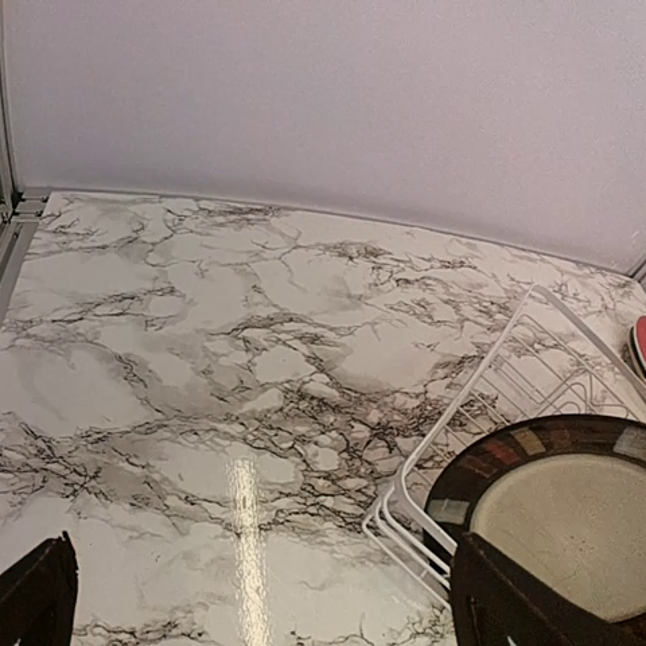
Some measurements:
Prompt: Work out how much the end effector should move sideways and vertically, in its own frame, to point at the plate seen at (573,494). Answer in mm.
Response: right 184 mm; down 87 mm

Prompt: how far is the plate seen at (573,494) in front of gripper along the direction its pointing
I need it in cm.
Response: 8.9 cm

